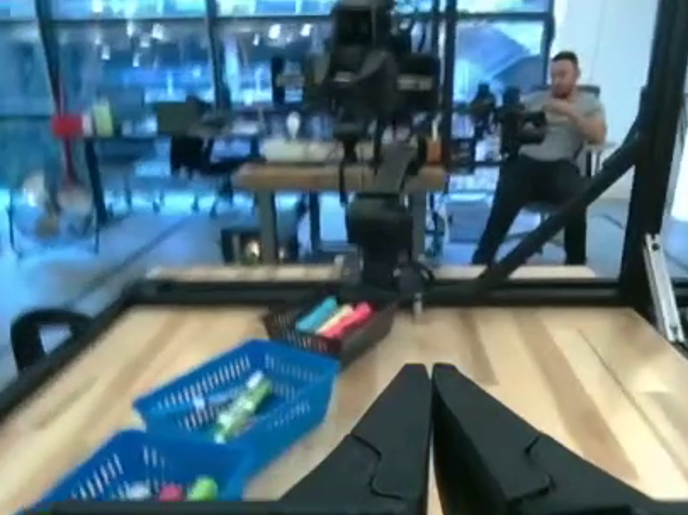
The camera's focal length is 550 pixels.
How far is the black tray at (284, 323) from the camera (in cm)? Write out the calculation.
Physical size ≈ 13.6 cm
Edges: (273, 309), (383, 338)
Size in the image = sqrt((383 - 273)^2 + (338 - 309)^2) = 114 px
Distance from the camera = focal length * physical size / size in the image = 550 * 13.6 / 114 = 65.6 cm
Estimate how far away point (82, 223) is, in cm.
420.6
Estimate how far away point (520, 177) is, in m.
2.67
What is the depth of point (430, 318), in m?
0.76
